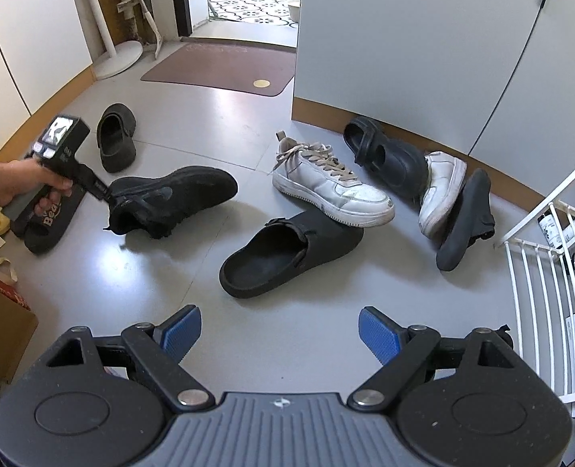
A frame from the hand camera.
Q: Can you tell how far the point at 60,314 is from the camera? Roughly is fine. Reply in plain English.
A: Relative to the camera, the point at 60,314 sits at a depth of 48 cm.
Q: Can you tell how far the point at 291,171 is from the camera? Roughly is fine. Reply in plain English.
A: Relative to the camera, the point at 291,171 sits at a depth of 57 cm.
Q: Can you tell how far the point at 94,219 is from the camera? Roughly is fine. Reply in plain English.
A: Relative to the camera, the point at 94,219 sits at a depth of 61 cm.
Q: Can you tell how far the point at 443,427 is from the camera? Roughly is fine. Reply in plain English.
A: Relative to the camera, the point at 443,427 sits at a depth of 4 cm.
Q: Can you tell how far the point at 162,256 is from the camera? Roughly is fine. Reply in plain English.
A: Relative to the camera, the point at 162,256 sits at a depth of 57 cm.
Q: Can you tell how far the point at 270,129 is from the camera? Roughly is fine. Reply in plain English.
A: Relative to the camera, the point at 270,129 sits at a depth of 78 cm.
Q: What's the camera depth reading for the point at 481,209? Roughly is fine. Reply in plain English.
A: The camera depth at the point at 481,209 is 55 cm.
